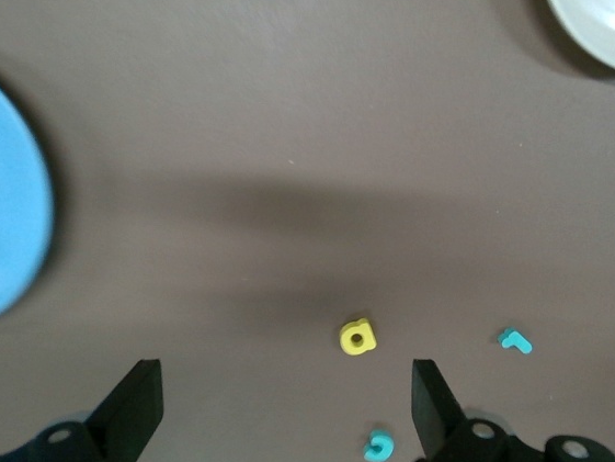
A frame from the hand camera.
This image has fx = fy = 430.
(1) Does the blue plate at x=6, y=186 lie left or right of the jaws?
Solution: Left for the blue plate at x=6, y=186.
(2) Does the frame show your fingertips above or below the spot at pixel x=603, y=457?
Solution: The fingertips appear above the spot at pixel x=603, y=457 in the frame.
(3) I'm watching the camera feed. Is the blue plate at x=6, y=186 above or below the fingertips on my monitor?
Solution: The blue plate at x=6, y=186 appears above the fingertips in the frame.
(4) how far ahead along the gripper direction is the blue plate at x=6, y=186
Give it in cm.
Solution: About 11.4 centimetres.
